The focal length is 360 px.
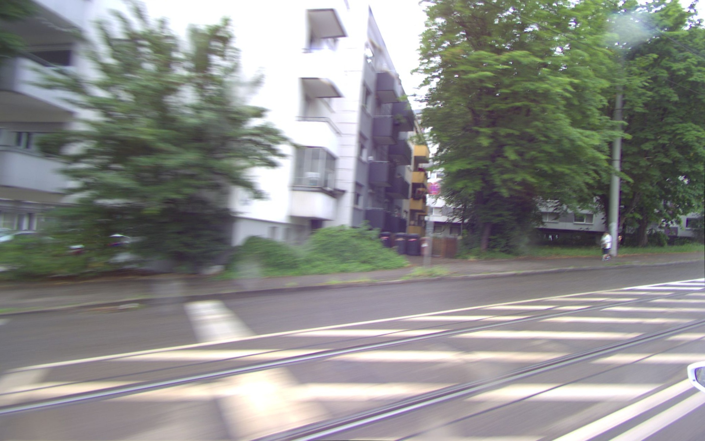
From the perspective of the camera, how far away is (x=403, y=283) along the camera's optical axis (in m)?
10.3

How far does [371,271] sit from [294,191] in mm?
5104

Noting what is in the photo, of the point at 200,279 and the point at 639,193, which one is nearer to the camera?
the point at 200,279

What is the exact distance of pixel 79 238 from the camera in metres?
9.28

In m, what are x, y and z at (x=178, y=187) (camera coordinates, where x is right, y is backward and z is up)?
(-4.15, -8.47, 0.79)

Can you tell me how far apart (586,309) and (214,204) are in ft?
32.3

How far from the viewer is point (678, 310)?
708 centimetres

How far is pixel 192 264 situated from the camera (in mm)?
11788

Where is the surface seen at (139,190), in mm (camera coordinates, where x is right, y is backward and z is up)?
(-4954, -8310, 711)

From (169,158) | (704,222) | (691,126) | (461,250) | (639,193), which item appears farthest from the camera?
(704,222)

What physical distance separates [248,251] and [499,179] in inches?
409

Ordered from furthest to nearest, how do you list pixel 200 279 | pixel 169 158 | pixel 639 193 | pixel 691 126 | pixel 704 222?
pixel 704 222 → pixel 639 193 → pixel 691 126 → pixel 200 279 → pixel 169 158

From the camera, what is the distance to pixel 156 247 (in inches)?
399

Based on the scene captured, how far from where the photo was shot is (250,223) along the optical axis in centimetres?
1235

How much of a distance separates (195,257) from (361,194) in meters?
12.8

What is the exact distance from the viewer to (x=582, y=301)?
768 cm

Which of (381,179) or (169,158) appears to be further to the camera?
(381,179)

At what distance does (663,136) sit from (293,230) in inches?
849

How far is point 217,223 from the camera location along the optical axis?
11.6 m

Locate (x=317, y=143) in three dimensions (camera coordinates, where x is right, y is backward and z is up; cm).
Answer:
(-153, -1450, 306)

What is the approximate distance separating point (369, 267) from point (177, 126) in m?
7.24

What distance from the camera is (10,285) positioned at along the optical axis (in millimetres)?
8386

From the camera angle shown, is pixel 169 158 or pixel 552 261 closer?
pixel 169 158
